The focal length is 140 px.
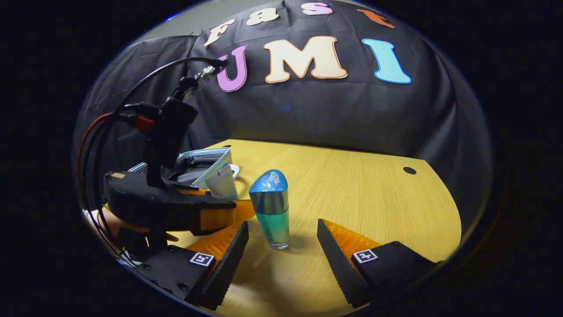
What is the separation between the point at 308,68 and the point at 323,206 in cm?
61.0

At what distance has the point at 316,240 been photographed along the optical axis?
19.8 cm

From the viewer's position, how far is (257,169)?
1.574 ft

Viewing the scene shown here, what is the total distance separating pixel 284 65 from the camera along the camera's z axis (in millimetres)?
501

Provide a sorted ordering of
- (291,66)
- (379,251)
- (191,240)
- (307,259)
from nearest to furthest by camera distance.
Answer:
(379,251) → (307,259) → (191,240) → (291,66)

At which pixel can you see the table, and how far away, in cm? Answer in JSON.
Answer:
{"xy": [360, 189], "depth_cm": 31.2}

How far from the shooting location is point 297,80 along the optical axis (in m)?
0.522

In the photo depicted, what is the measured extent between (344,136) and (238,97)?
60.1 cm

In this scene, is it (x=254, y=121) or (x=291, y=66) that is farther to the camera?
(x=254, y=121)

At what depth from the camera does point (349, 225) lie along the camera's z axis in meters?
0.216

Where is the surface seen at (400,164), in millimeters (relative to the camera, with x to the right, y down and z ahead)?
(455, 4, 394)

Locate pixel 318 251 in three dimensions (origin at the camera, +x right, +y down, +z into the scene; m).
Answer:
(0.057, 0.157, 0.176)

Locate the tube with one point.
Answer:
(221, 184)

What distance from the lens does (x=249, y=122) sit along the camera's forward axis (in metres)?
0.740

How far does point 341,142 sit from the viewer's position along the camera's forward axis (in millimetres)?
586

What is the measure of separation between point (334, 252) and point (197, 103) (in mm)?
1180

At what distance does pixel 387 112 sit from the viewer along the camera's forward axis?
422 mm

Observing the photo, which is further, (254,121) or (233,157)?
(254,121)

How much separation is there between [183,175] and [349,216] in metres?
0.529

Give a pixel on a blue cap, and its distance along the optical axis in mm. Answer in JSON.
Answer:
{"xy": [271, 207], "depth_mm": 136}
